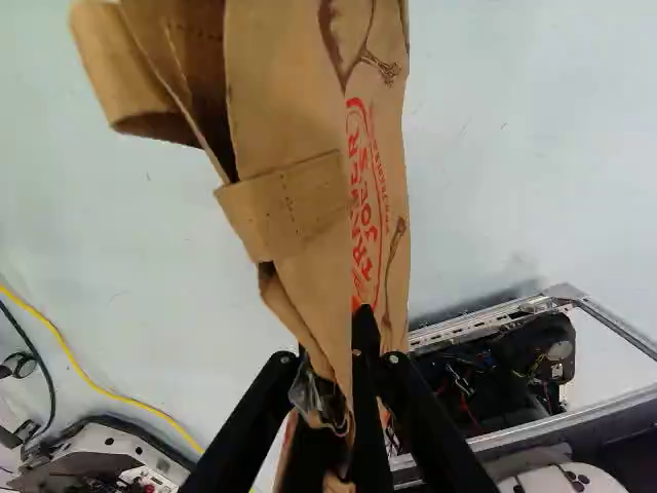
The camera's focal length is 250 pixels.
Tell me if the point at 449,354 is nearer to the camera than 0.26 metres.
no
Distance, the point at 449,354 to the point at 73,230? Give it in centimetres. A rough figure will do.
88 centimetres
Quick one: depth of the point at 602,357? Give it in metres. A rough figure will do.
0.69 metres
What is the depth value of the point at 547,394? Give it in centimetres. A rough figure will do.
60 centimetres
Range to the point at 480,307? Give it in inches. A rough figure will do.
25 inches
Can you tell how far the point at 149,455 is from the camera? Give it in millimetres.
754 millimetres
